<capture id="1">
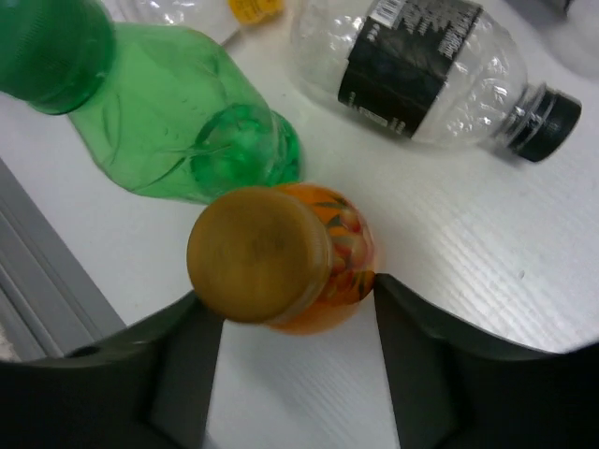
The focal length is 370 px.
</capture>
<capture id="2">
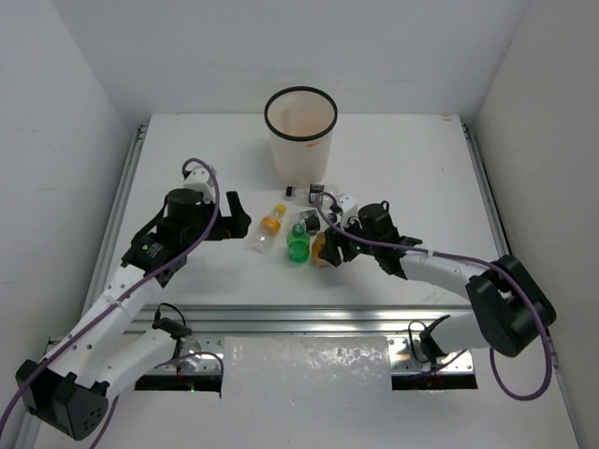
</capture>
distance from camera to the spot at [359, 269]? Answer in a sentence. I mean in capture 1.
I'd estimate 147 millimeters.
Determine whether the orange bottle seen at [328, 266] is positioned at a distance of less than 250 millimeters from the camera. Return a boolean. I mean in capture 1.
true
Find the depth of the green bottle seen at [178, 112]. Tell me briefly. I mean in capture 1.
112 millimeters.
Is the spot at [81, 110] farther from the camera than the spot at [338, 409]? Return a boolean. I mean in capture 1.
false
